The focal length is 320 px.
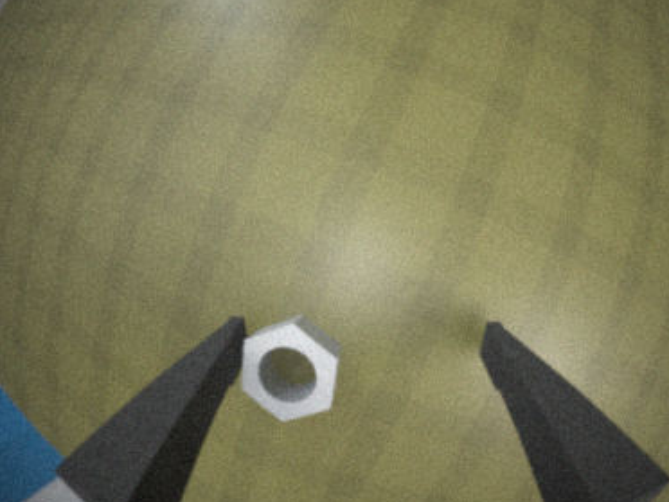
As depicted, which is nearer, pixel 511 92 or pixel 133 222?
pixel 511 92

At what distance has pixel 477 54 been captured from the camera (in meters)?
0.135

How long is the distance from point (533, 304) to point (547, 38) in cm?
15.4

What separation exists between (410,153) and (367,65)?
51 mm

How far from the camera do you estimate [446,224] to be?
0.137 m

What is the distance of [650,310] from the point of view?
0.122 meters

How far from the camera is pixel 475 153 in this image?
135mm

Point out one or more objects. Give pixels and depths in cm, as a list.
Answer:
- nut (276, 385): 13.4 cm

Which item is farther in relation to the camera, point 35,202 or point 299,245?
point 35,202

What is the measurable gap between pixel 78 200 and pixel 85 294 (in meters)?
0.058

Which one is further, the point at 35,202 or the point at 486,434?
the point at 35,202

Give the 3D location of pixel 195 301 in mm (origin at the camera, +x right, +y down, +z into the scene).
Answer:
(-70, 25, 150)

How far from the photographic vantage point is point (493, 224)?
0.441 feet

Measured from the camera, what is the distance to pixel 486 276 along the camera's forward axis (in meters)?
0.135

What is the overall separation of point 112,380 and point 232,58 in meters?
0.199

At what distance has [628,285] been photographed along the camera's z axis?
4.89 inches

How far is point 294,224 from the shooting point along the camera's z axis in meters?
0.144

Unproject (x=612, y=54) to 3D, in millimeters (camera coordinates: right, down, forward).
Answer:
(173, -129, 124)
